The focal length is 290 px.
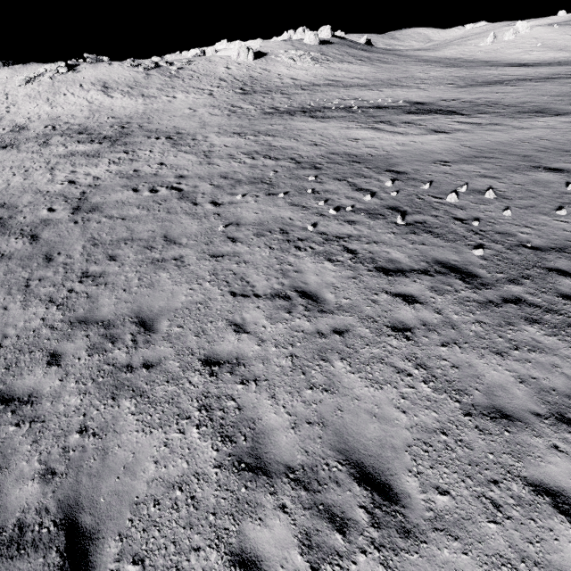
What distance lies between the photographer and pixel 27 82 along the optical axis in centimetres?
4066

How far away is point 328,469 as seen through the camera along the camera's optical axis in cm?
426

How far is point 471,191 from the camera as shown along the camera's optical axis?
1145cm

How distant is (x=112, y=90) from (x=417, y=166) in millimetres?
43713

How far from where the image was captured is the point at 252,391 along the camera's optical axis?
536 centimetres

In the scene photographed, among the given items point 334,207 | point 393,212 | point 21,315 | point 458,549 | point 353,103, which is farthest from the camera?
point 353,103

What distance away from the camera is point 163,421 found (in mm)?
5039

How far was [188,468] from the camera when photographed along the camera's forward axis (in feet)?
14.5

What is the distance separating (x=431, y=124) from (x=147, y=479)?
25.3m

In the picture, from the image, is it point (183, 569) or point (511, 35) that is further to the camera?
point (511, 35)

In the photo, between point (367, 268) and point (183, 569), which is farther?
point (367, 268)

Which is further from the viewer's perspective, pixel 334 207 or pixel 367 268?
pixel 334 207

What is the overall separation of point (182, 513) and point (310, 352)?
3.28 meters

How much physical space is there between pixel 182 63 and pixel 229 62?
7778 mm

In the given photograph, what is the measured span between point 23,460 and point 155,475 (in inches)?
91.6

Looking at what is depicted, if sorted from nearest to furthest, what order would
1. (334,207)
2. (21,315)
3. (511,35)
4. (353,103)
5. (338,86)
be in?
(21,315)
(334,207)
(353,103)
(338,86)
(511,35)

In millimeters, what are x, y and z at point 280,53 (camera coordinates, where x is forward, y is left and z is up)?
(52781, 907, 42802)

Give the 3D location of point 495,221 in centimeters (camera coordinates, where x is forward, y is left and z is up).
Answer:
(948, -697, 212)

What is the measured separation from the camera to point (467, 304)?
6.64 metres

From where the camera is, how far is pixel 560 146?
48.8ft

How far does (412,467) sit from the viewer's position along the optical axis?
4.20 metres

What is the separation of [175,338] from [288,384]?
2.90 metres

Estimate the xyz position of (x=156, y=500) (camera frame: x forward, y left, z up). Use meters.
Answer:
(4.14, 1.87, -3.11)
